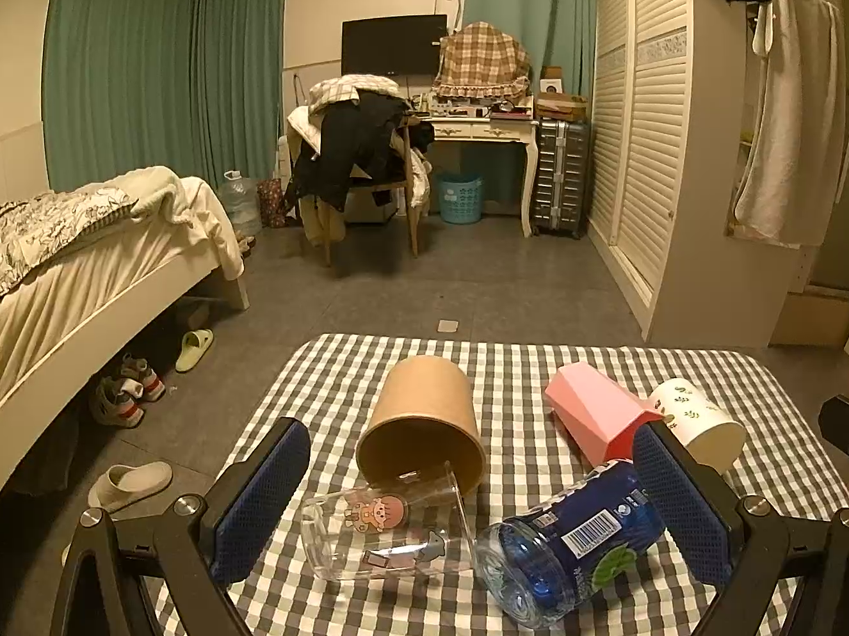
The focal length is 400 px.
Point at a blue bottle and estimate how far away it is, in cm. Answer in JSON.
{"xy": [543, 560], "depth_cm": 16.9}
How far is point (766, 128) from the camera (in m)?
0.917
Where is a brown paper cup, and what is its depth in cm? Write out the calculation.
Pixel: (408, 433)
Edge pixels: (371, 415), (477, 428)
Apparent size = √((477 - 371)² + (428 - 415)²) = 107 px
Actual size ≈ 6.8 cm
Distance = focal length × actual size / apparent size = 400 × 6.8 / 107 = 25.4 cm
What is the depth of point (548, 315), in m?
1.559
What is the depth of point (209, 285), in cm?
146.1
